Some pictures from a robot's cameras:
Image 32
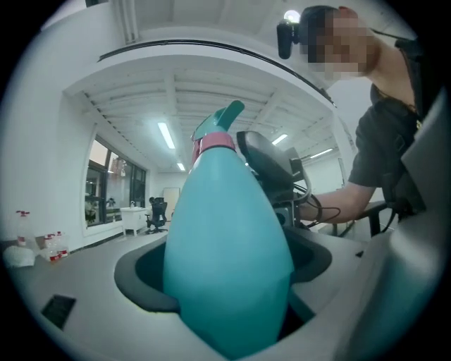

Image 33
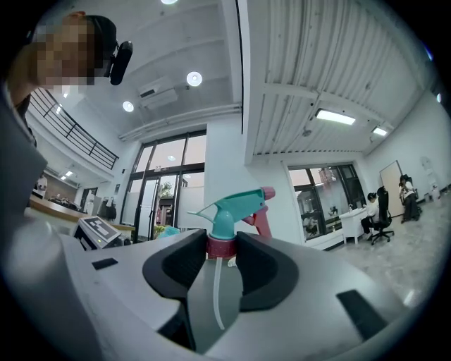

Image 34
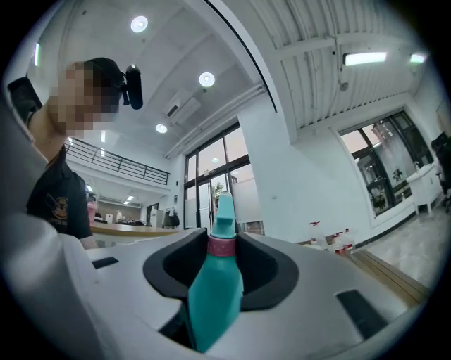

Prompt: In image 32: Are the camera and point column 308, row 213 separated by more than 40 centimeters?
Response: no

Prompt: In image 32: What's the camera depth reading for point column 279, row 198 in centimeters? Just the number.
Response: 12.5

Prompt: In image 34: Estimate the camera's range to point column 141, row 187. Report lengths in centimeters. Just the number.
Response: 425.7

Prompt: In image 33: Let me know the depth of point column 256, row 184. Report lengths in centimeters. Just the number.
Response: 267.6

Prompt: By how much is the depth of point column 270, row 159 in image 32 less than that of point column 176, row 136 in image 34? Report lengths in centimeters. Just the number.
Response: 486.1

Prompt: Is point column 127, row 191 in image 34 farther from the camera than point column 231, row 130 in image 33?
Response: yes

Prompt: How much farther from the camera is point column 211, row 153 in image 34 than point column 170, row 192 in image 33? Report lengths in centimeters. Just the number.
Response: 114.3

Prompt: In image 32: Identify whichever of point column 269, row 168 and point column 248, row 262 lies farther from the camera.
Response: point column 269, row 168

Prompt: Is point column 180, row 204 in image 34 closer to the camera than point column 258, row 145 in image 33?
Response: no

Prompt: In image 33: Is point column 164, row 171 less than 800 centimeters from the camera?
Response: yes

